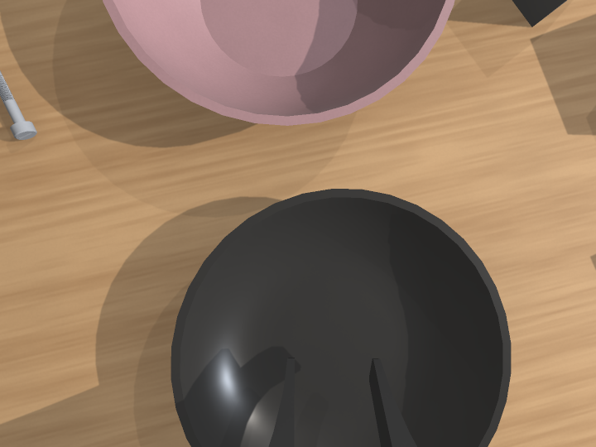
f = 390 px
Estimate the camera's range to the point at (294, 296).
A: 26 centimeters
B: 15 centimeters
B: 15 centimeters
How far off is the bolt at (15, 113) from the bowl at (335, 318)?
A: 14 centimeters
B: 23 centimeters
A: 14 centimeters
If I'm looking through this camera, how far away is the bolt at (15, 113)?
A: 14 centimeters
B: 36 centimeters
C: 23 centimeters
A: 14 centimeters
